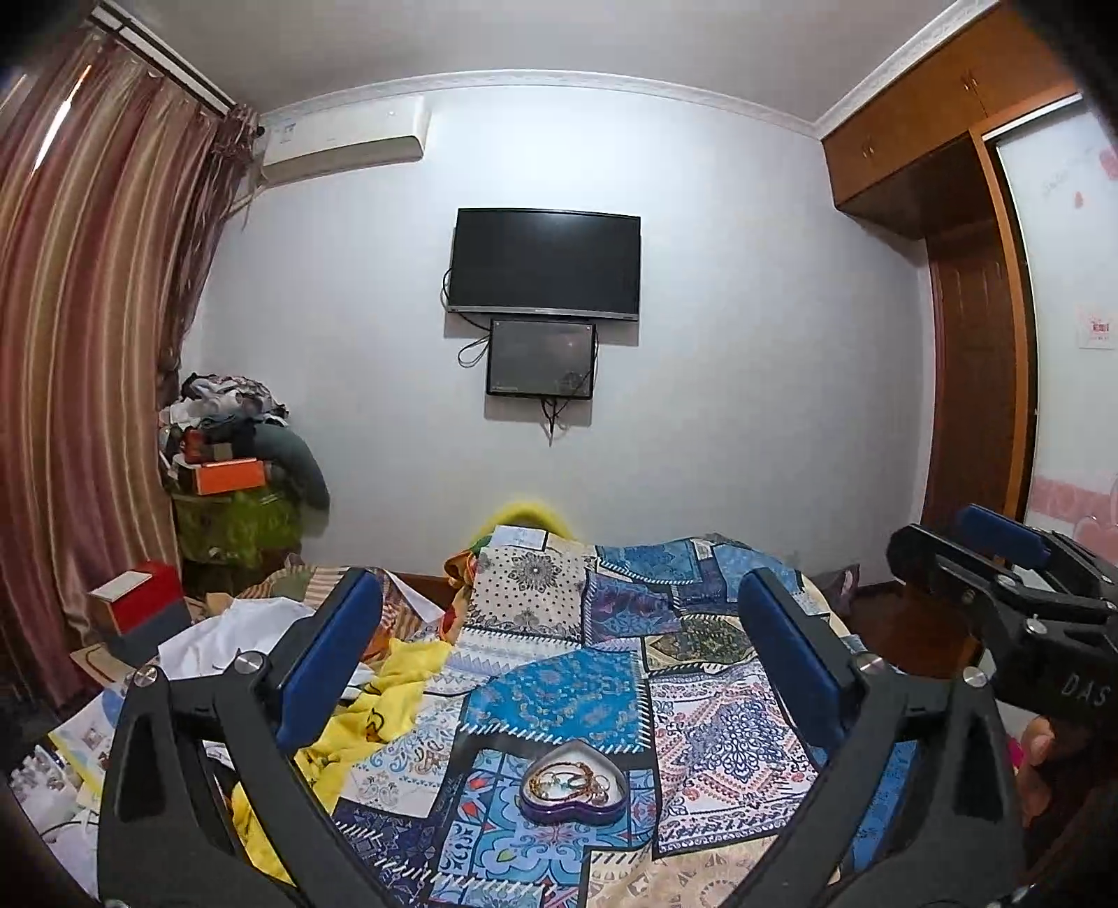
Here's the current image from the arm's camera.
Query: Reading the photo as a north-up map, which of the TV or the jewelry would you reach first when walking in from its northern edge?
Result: The TV
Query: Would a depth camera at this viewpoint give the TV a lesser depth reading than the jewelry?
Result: No
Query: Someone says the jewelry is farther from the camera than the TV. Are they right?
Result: No
